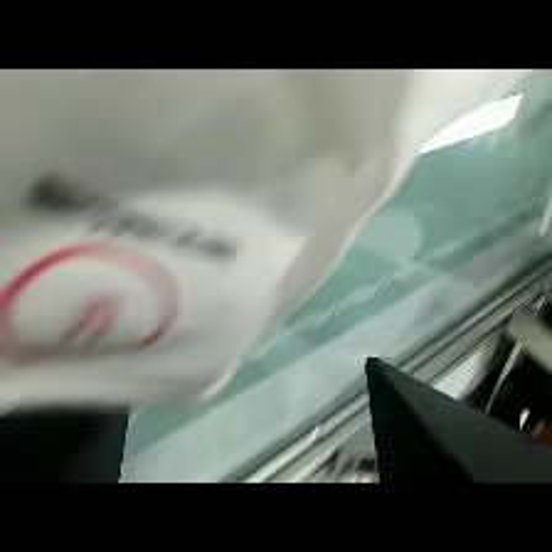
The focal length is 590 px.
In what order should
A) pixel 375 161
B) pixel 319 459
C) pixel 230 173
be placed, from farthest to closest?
pixel 319 459 > pixel 375 161 > pixel 230 173

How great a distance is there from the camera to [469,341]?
16.87 inches

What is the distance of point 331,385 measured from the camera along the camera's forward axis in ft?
0.972

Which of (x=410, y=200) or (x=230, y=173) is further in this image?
(x=410, y=200)

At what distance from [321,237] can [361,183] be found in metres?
0.026

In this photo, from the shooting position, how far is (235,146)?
168mm

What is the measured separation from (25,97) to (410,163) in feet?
0.552

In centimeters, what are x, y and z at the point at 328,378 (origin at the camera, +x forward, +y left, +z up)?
(29.0, -3.5, -4.5)

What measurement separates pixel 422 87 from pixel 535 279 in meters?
0.310

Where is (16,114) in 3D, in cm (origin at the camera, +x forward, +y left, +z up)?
(12.2, 5.0, 3.5)

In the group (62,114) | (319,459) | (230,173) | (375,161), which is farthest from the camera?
(319,459)

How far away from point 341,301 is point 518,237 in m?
0.212

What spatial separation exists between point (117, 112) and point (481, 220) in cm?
26.4

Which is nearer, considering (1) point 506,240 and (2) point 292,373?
(2) point 292,373

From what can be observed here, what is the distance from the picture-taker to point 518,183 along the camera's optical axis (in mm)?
362

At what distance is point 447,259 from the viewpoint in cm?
33.1

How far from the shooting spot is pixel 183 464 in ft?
0.764

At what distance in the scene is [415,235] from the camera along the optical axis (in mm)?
285

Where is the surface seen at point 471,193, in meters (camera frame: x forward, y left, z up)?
(0.315, -0.114, 0.049)

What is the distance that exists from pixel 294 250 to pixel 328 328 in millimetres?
68

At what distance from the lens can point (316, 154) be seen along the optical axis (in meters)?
0.197

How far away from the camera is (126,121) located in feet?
0.457

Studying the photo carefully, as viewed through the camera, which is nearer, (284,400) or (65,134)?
(65,134)
